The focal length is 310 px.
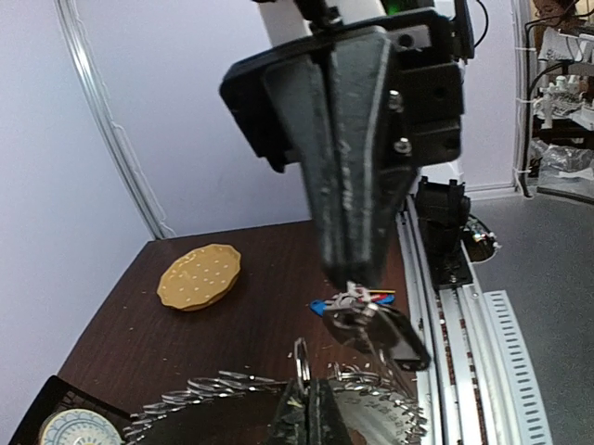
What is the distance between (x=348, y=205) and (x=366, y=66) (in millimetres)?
47

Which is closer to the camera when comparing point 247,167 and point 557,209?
point 557,209

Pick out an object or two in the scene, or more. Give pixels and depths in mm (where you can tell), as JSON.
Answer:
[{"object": "keyring", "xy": [223, 413]}, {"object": "yellow disc", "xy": [200, 275], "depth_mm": 644}, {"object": "keys", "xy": [364, 307], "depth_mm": 84}]

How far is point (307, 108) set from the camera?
9.0 centimetres

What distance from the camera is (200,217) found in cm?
86.4

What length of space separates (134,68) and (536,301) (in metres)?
0.97

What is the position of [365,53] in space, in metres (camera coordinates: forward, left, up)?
(0.088, -0.019, 0.057)

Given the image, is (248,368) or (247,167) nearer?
(248,368)

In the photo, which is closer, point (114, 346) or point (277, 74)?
point (277, 74)

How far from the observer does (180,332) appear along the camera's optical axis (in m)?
0.53

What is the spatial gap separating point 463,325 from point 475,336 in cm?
3.1

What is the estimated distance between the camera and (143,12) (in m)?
0.54

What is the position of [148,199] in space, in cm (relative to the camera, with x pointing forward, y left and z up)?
(84.7, 47.1, 9.5)

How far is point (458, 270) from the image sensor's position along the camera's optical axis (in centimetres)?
48.4

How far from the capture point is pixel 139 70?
2.056ft

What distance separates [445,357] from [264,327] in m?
0.29

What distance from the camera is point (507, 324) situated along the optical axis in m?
0.38

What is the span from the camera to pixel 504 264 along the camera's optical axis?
46.7 centimetres
